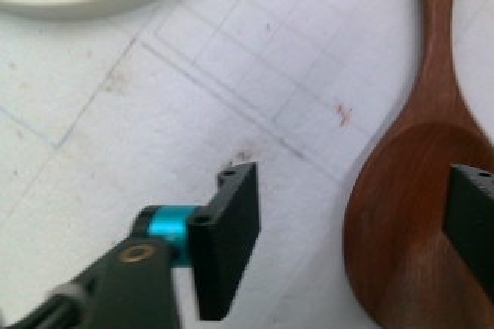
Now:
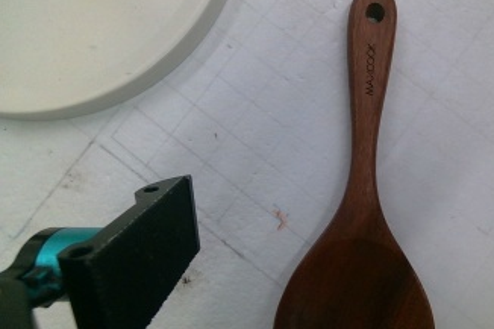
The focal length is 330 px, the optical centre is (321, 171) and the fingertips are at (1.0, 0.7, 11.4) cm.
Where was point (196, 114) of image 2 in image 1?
[245, 5]
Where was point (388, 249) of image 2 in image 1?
[471, 132]
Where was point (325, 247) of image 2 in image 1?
[398, 137]
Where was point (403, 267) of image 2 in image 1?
[487, 153]
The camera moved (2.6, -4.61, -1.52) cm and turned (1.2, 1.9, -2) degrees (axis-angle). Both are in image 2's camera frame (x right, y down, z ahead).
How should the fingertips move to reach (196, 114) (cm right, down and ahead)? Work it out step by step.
Same point in image 1: (245, 5)
Lens distortion: small
Corrected for the turn = (245, 5) rotated by (-1.2, -1.9, 2) degrees = (240, 10)
Disparity in y = 10 − 114 = -104 px
Pixels from centre = 10 − 171 = -161 px
Depth = (focal length × move down − pixels from centre × move ahead) ÷ disparity = (330 × (-4.61) − (-161) × (-1.52)) ÷ (-104) = (-1521.3 − 244.72) ÷ (-104) = -1766.02 ÷ (-104) = 17.0 cm
Right of the camera = (x − centre x) × depth ÷ focal length = (196 − 321) × 17.0 ÷ 330 = -6.4 cm
Down from the camera = (y − centre y) × depth ÷ focal length = (114 − 171) × 17.0 ÷ 330 = -2.9 cm
Offset = (right, down, depth) − fingertips = (-6.4, -2.9, 17.0) − (1.0, 0.7, 11.4) = (-7.4, -3.6, 5.6) cm
Between the fingers? no
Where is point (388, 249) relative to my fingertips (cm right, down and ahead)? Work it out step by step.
Same point in image 1: (471, 132)
Lens distortion: small
Corrected for the turn = (471, 132) rotated by (-1.2, -1.9, 2) degrees = (459, 144)
Disparity in y = 144 − 249 = -105 px
Pixels from centre = 144 − 171 = -27 px
Depth = (focal length × move down − pixels from centre × move ahead) ÷ disparity = (330 × (-4.61) − (-27) × (-1.52)) ÷ (-105) = (-1521.3 − 41.04) ÷ (-105) = -1562.34 ÷ (-105) = 14.9 cm
Right of the camera = (x − centre x) × depth ÷ focal length = (388 − 321) × 14.9 ÷ 330 = 3.0 cm
Down from the camera = (y − centre y) × depth ÷ focal length = (249 − 171) × 14.9 ÷ 330 = 3.5 cm
Offset = (right, down, depth) − fingertips = (3.0, 3.5, 14.9) − (1.0, 0.7, 11.4) = (2.0, 2.8, 3.5) cm
Between the fingers? no
